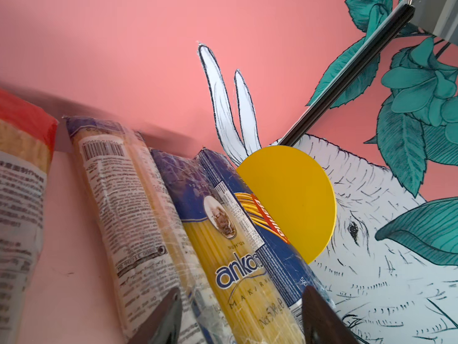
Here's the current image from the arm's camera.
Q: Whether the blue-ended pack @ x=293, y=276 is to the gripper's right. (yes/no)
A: yes
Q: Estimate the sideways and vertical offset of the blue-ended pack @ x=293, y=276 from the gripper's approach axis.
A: right 2.4 inches; down 4.6 inches
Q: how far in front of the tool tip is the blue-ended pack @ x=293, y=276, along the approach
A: 4.2 inches
